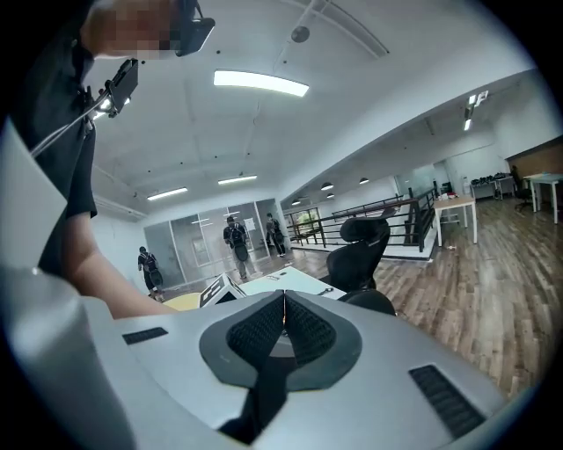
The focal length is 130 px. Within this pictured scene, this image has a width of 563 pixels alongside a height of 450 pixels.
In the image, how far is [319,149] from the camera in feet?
9.899

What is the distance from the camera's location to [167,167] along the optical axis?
114.64 inches

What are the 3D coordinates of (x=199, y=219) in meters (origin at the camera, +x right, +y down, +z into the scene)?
(-3.079, -0.189, 4.195)

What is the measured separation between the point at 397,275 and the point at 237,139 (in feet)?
14.998

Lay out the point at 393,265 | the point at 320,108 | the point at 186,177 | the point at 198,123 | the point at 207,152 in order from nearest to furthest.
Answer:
1. the point at 393,265
2. the point at 198,123
3. the point at 320,108
4. the point at 207,152
5. the point at 186,177

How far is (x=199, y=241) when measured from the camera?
13.615 ft

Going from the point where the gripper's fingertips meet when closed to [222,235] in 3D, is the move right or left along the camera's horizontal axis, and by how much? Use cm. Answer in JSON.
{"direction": "left", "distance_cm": 231.5}

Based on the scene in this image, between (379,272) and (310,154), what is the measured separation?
320.7cm

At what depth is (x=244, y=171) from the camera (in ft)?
16.209

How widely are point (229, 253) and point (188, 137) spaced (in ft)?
12.552

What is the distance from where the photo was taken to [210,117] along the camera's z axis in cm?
210.6

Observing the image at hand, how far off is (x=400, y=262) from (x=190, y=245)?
18.876ft

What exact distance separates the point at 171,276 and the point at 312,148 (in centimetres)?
610.2

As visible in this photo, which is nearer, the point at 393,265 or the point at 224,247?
the point at 393,265

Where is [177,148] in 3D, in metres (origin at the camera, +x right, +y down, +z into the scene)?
(-2.771, -1.932, 2.524)

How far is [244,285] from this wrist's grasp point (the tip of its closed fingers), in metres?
0.998

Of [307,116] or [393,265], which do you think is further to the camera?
[307,116]

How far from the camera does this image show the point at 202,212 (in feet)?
13.941

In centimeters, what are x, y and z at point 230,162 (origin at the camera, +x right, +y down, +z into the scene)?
(-189.3, -211.8, 403.0)

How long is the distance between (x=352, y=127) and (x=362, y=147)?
49.0 centimetres

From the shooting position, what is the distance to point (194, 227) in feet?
13.515

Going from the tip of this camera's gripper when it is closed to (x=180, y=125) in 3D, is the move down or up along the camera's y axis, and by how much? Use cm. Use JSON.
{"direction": "up", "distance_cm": 214.6}

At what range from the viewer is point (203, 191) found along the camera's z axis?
427.7 cm

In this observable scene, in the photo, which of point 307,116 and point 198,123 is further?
point 307,116

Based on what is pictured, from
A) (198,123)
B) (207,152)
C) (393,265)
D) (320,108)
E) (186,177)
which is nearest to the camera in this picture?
(393,265)

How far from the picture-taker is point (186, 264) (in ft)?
12.704

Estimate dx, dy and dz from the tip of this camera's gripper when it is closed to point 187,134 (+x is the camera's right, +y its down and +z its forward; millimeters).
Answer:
(-2251, -2141, 2156)
